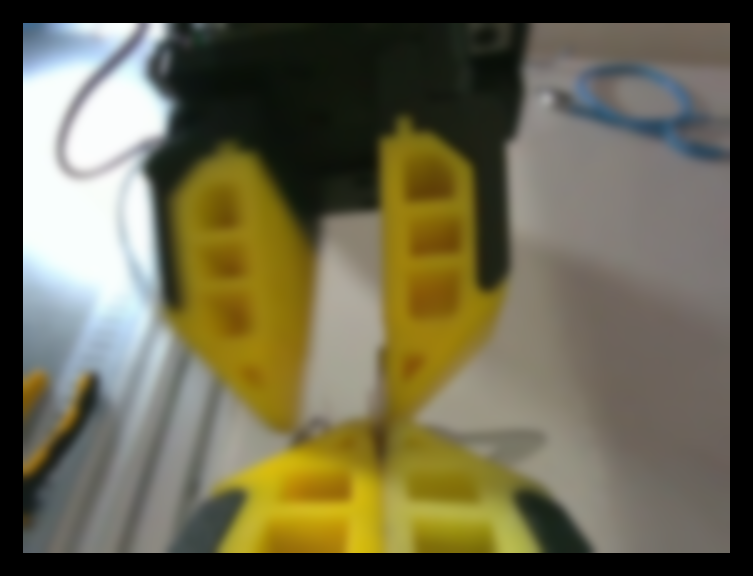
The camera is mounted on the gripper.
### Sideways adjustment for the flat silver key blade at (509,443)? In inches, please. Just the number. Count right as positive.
4

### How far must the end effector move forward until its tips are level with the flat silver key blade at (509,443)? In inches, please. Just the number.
6

